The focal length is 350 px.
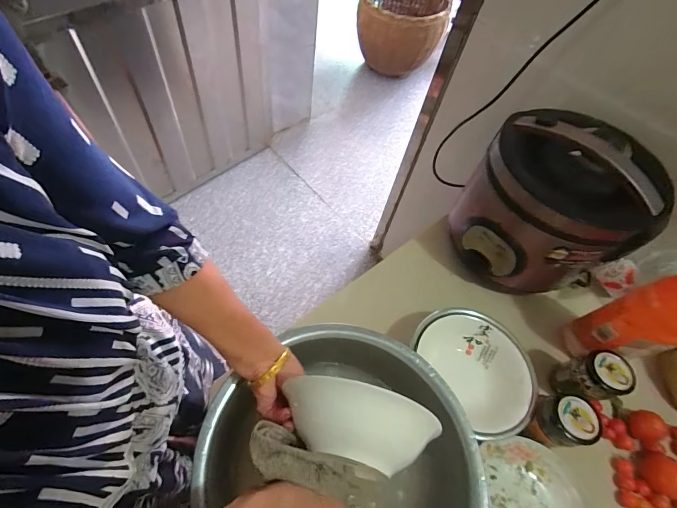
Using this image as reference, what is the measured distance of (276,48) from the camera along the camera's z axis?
1.35 meters

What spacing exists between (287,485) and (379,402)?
0.420ft

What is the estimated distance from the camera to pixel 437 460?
1.743 ft

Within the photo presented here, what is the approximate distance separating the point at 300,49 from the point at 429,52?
2.600ft

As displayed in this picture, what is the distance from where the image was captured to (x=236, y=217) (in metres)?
1.38

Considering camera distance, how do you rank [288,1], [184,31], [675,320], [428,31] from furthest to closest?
[428,31]
[288,1]
[184,31]
[675,320]

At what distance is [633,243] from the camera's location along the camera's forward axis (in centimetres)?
52.3

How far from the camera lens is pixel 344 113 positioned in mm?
1761

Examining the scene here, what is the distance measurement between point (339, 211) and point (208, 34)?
2.531 feet

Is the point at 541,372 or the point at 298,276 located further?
the point at 298,276

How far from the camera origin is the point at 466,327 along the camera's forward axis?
1.991ft

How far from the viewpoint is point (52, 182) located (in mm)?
213

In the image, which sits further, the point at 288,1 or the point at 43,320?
the point at 288,1

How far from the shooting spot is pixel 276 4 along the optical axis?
1237 mm

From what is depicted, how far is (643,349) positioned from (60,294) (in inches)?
28.11

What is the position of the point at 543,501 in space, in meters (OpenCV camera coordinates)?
(0.273, 0.334, 0.501)

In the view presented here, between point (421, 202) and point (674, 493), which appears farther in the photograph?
point (421, 202)

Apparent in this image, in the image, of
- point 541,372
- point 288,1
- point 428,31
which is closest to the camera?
point 541,372

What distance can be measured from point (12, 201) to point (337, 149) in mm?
1574

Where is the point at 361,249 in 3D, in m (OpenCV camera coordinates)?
(0.086, -0.020, 1.397)

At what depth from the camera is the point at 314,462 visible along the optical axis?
0.36 meters

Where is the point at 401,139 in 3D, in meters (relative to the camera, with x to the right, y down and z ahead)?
(0.294, -0.553, 1.725)

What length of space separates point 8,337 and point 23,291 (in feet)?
0.08
